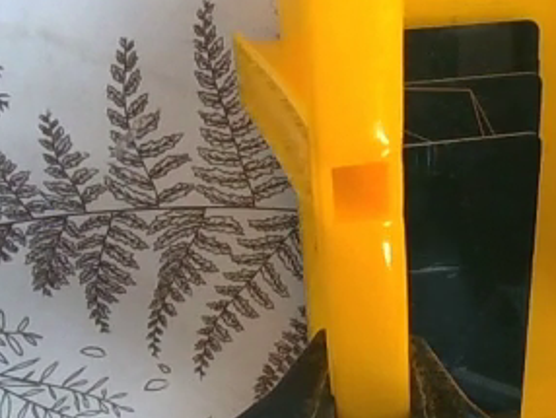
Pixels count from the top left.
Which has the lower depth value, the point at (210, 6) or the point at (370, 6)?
The point at (370, 6) is the nearer one.

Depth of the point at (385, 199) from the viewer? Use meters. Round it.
It's 0.09 m away.

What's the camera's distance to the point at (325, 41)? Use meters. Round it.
About 0.08 m.

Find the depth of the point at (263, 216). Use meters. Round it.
Somewhere near 0.18 m.

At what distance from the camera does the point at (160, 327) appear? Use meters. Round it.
Roughly 0.18 m from the viewpoint.

